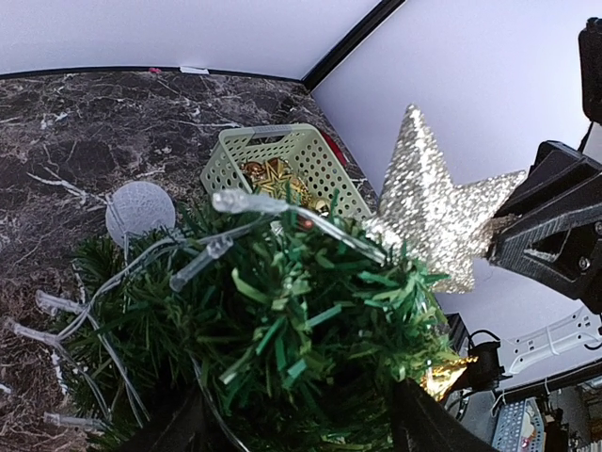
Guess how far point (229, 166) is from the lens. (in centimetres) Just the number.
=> 37.2
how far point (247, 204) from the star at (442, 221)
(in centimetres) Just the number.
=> 6.5
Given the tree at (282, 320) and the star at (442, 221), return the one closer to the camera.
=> tree
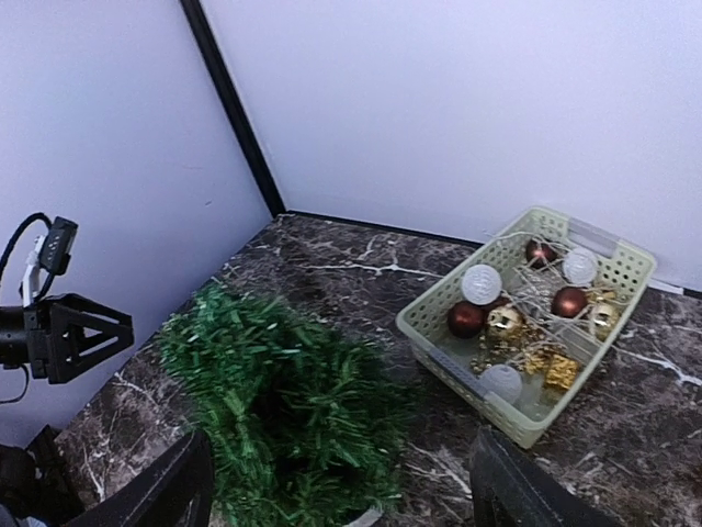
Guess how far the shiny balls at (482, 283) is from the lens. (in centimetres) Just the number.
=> 42.9
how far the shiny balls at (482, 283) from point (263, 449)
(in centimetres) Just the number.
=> 33.9
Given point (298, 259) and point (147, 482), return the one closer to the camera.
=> point (147, 482)
